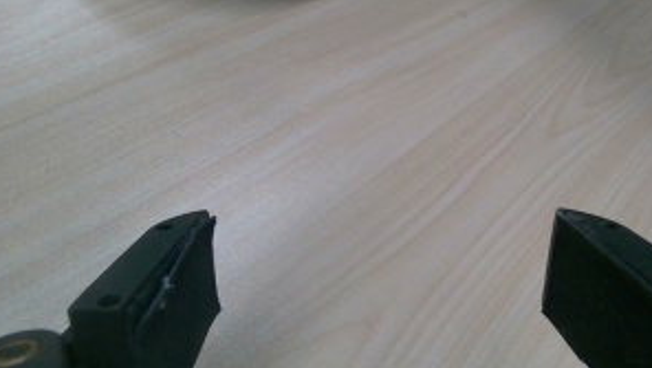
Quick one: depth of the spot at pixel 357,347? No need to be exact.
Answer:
Maybe 6 inches.
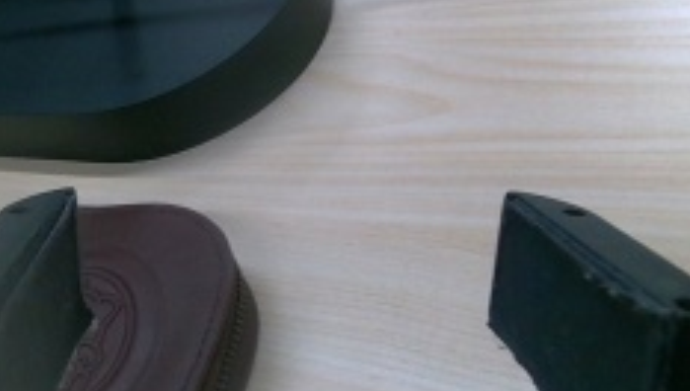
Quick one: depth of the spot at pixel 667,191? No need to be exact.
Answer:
Maybe 8 inches.
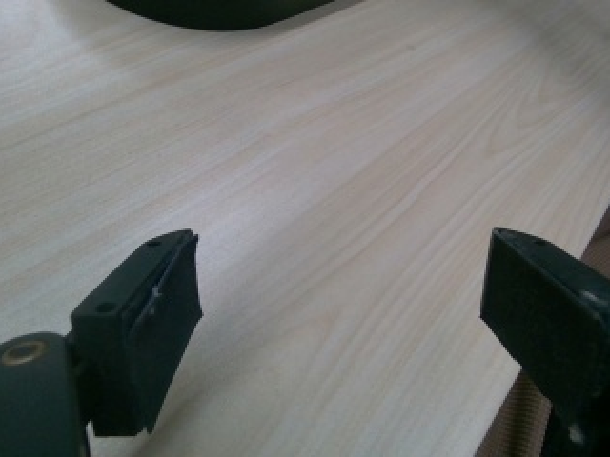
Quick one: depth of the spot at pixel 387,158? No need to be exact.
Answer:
Maybe 8 inches.
